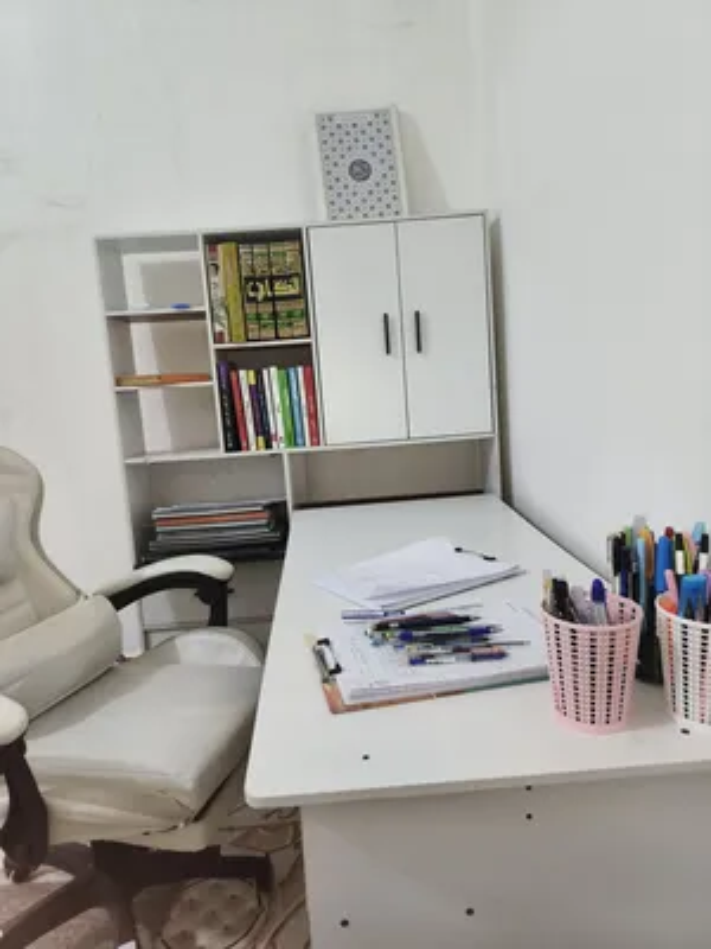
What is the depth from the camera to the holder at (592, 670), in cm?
67.4
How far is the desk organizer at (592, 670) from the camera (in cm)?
67.4
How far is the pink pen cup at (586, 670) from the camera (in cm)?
67.4
